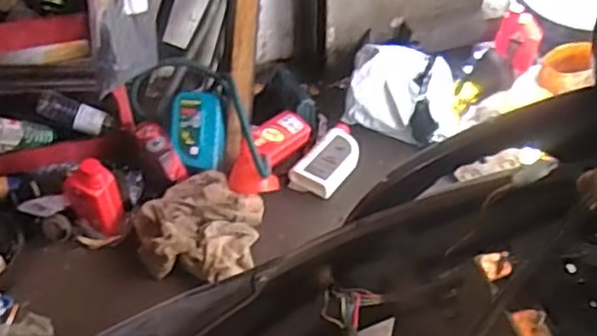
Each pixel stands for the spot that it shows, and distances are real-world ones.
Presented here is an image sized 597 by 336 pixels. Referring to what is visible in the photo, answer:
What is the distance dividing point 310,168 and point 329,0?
1.624 ft

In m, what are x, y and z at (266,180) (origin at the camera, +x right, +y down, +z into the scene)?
(-0.072, 0.032, 1.519)

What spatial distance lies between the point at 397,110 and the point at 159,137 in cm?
63.7

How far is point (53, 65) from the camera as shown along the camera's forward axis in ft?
5.73

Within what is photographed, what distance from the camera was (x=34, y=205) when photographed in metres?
1.46

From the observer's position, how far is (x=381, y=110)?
1.73m

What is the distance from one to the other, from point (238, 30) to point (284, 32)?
0.45 m

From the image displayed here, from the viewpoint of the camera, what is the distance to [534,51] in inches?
74.43

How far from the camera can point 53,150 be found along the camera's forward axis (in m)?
1.56

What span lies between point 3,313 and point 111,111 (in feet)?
1.70

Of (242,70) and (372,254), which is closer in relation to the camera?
(372,254)

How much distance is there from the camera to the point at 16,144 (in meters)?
1.50

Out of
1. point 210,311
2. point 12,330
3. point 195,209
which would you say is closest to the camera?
point 210,311

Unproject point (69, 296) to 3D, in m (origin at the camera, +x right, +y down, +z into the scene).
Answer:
(-0.493, 0.280, 1.407)

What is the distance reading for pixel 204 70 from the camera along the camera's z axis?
1640 millimetres

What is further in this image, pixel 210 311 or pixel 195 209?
pixel 195 209

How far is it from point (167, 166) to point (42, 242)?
327mm

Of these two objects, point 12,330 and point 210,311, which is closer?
point 210,311

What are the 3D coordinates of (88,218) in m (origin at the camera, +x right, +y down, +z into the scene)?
(-0.479, 0.119, 1.499)

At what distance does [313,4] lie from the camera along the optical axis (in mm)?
1823

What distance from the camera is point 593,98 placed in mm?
590

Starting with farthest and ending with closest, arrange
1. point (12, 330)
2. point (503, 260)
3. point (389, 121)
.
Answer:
point (389, 121) → point (12, 330) → point (503, 260)

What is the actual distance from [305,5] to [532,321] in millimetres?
1496
